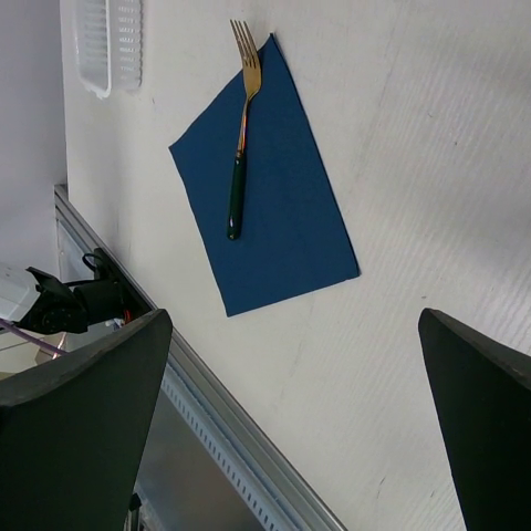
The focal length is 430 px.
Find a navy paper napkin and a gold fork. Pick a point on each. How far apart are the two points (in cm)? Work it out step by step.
Navy paper napkin: at (292, 251), depth ≈ 37.8 cm
Gold fork: at (246, 44), depth ≈ 34.8 cm
Offset in the image plane ≈ 17.1 cm
Depth offset = 37.8 - 34.8 = 3.0 cm
Distance = √(offset in the image plane² + depth offset²) = √(17.1² + 3.0²) = 17.4 cm
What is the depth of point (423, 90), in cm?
26.1
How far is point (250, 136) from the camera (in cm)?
38.3
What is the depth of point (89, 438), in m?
0.093
